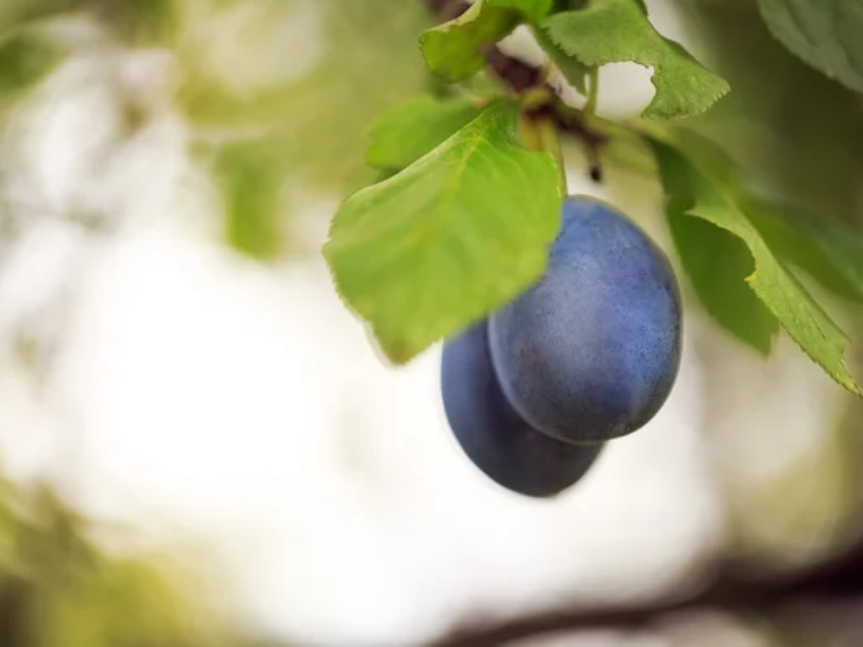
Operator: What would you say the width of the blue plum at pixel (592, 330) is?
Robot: roughly 3.4cm
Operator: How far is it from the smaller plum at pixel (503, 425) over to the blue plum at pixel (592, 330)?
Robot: roughly 4.6cm
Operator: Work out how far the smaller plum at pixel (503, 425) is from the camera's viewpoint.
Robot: roughly 33.2cm
